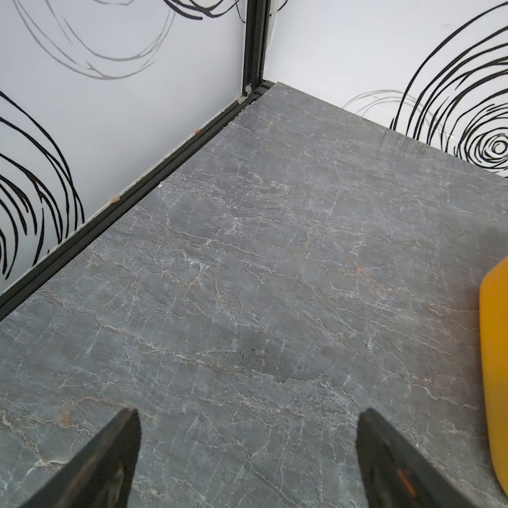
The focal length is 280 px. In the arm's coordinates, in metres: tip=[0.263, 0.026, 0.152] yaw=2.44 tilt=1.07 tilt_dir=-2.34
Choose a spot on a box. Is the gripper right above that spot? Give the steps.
Box: at (505, 329)
Where the gripper would land: (226, 443)
Gap right in the image ≈ 0.225 m
Gap up in the image ≈ 0.074 m
Image right, in the arm's axes = (cos(yaw), sin(yaw)) = (cos(2.44), sin(2.44)) = (-0.764, 0.645)
Image up, in the arm's axes = (-sin(yaw), cos(yaw)) = (-0.645, -0.764)
Move = gap right · image right + gap up · image up = 0.225 · (-0.764, 0.645) + 0.074 · (-0.645, -0.764) = (-0.220, 0.089) m
New position = tip + move = (0.263, 0.026) + (-0.220, 0.089) = (0.043, 0.115) m
Distance to move = √((-0.220)² + 0.089²) = 0.237 m
Lined up (within 0.02 m)? 0.237 ≥ 0.02, so no
